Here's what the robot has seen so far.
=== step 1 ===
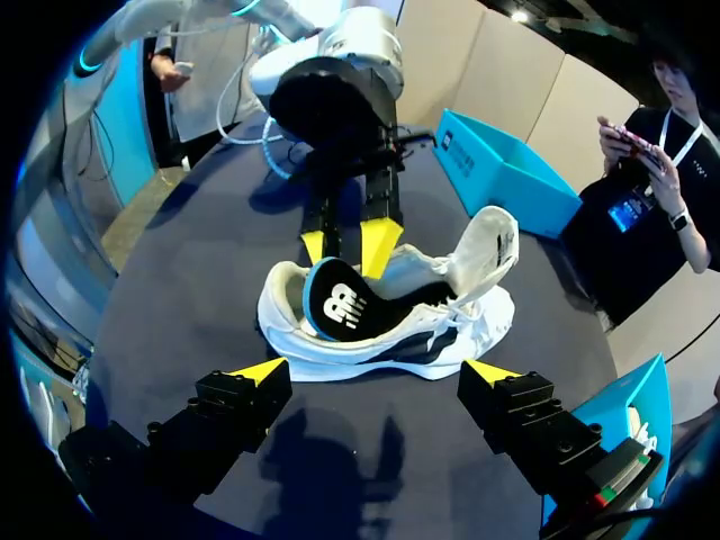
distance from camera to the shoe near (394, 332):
16.3 cm.
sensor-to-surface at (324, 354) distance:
17.1 cm.
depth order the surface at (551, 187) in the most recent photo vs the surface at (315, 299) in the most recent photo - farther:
The surface at (551, 187) in the most recent photo.
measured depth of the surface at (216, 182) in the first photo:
37.6 cm.
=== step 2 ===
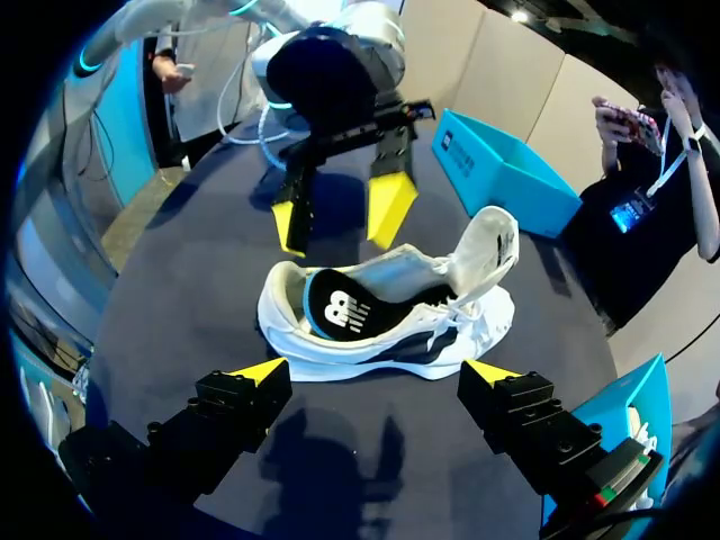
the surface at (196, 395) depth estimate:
17.4 cm.
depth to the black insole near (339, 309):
18.6 cm.
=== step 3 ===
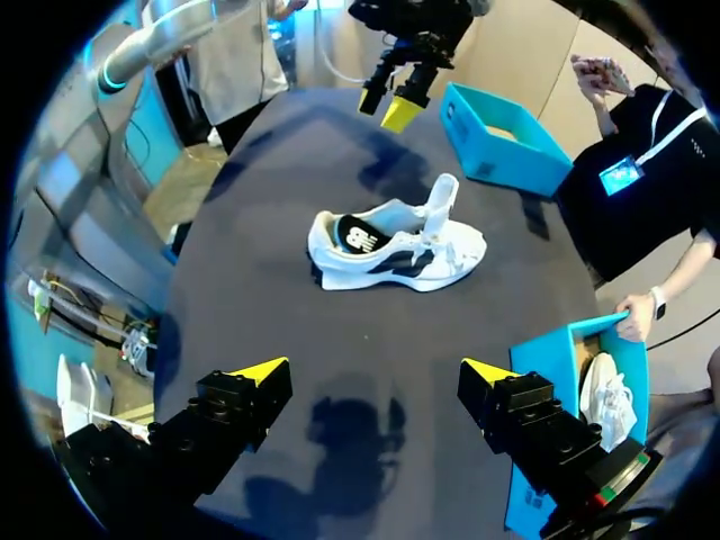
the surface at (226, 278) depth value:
36.3 cm.
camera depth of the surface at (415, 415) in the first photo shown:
21.6 cm.
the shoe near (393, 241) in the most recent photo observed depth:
29.1 cm.
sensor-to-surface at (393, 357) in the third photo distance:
33.3 cm.
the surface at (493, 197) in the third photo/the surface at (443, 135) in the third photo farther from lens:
The surface at (443, 135) in the third photo.
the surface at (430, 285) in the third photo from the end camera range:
21.7 cm.
